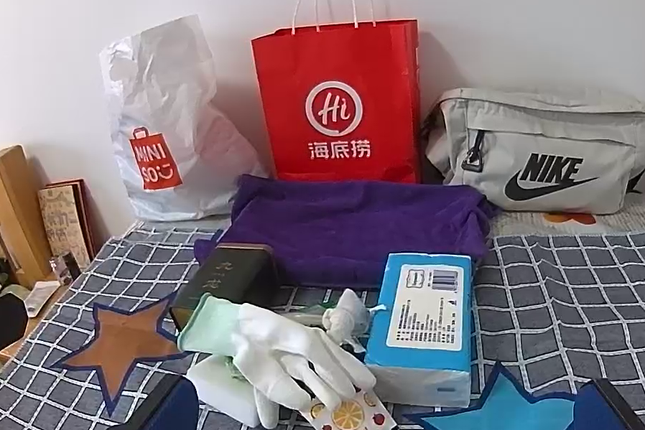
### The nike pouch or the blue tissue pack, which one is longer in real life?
nike pouch

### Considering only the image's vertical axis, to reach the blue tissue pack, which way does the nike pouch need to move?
down

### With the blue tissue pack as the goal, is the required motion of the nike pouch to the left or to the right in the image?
left

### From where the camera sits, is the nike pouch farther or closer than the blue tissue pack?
farther

